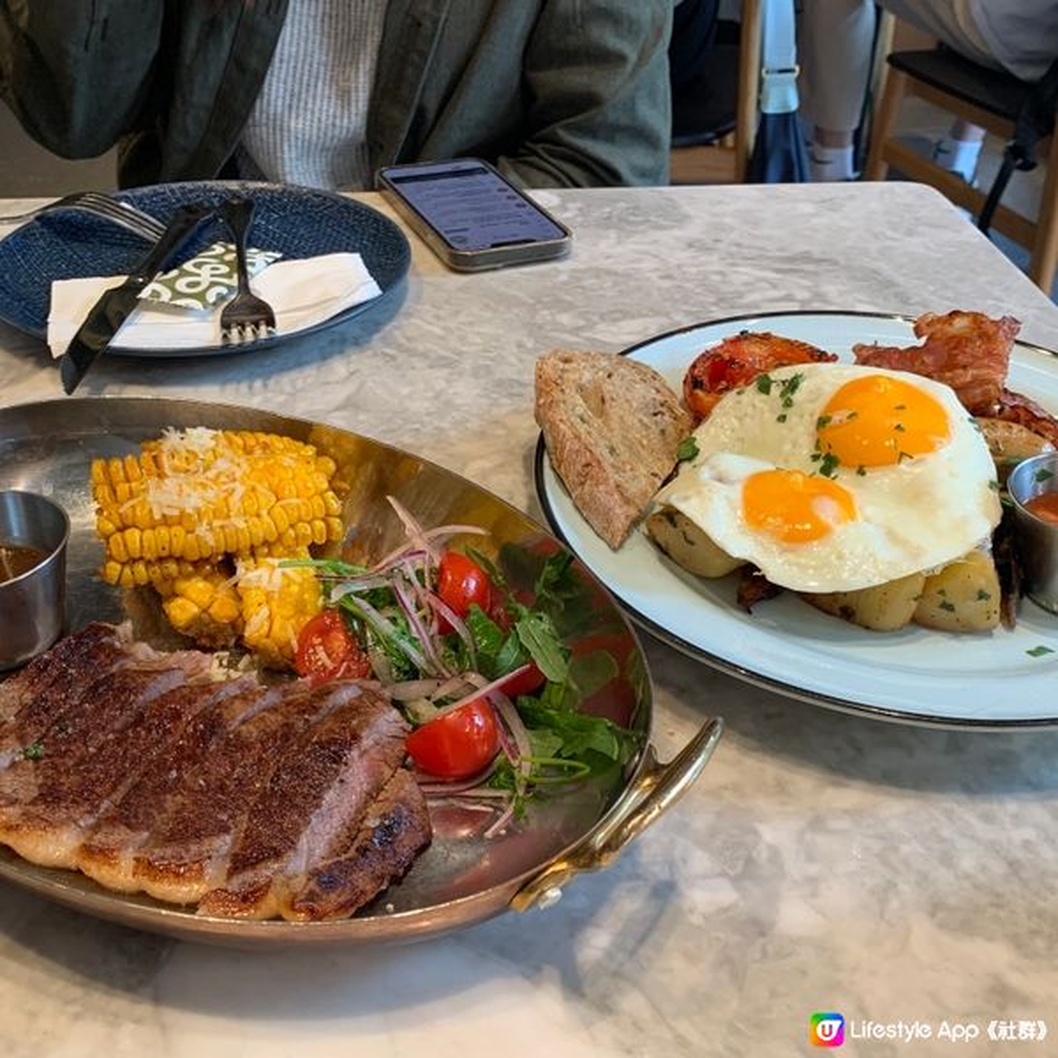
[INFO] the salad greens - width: 0.100 m
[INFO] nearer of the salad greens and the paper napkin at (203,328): the salad greens
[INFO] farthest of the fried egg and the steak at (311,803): the fried egg
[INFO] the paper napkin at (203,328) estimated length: 0.168 m
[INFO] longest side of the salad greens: 0.144 m
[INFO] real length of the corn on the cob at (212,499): 0.094 m
